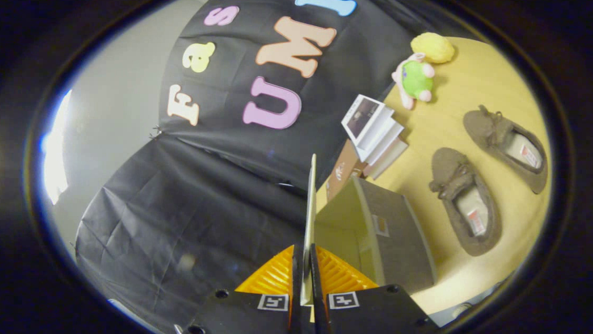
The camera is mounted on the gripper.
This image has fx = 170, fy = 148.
need distance pixel [275, 92] to the brown carton located at [343, 171]

23 in or so.

In this photo, does pixel [187, 179] lie less than 50 in from the point the shot was taken from? Return a boolean.

true

Who is nearer to the camera, the brown carton located at [343, 171] or pixel [357, 141]?

Going with pixel [357, 141].

Depth reading at pixel [249, 151]?

Approximately 42 in.

